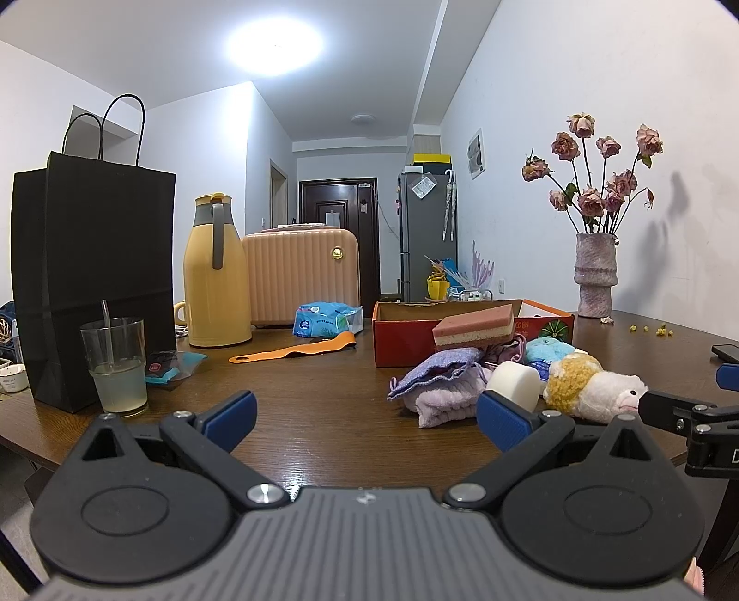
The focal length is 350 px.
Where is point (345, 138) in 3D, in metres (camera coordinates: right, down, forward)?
(-0.334, -2.455, 4.568)

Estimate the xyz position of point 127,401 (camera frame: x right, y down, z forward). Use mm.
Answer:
(-273, 105, 310)

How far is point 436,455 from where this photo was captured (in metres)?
0.264

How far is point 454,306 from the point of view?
706 millimetres

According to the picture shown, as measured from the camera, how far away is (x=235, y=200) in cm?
281.3

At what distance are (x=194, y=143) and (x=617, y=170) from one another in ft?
10.891

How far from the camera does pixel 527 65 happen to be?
134.3 centimetres

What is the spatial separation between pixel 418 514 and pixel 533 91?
191.7 centimetres

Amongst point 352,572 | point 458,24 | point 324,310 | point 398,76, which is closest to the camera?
point 352,572

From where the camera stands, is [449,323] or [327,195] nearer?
[449,323]

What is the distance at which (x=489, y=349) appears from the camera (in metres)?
0.404

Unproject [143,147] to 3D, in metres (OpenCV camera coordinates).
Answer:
(-2.316, -1.660, 2.720)

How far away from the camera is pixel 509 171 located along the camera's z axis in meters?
1.872

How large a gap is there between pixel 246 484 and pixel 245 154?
10.654ft

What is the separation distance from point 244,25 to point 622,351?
291.0 cm

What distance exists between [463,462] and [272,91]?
12.393ft

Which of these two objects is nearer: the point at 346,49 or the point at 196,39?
the point at 196,39

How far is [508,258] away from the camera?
2.022m

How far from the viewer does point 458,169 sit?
3052 millimetres

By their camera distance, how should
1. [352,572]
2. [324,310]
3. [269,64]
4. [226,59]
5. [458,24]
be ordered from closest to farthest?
[352,572]
[324,310]
[458,24]
[226,59]
[269,64]

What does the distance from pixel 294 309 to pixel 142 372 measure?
0.498m

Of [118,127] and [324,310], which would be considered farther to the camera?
[118,127]

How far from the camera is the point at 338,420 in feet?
1.111
